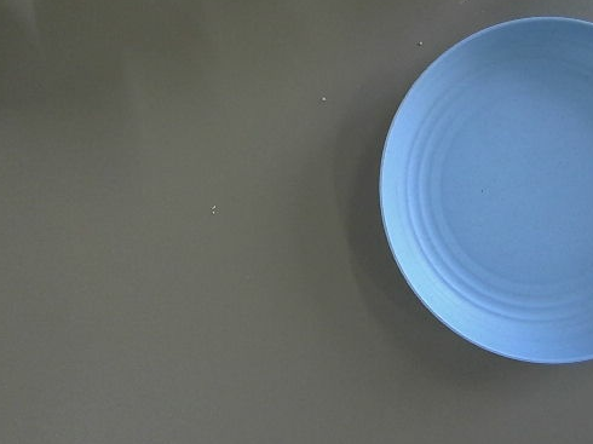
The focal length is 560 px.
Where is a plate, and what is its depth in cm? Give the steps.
Position in the image: (550, 172)
Edges: (550, 18), (550, 362)
Size in pixels = 362 - 18 = 344 px
Actual size: about 22.4 cm
Distance from the camera = focal length * actual size / size in pixels = 560 * 22.4 / 344 = 36.5 cm
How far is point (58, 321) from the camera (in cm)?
37.7
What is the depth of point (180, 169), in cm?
38.4
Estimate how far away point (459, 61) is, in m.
0.372
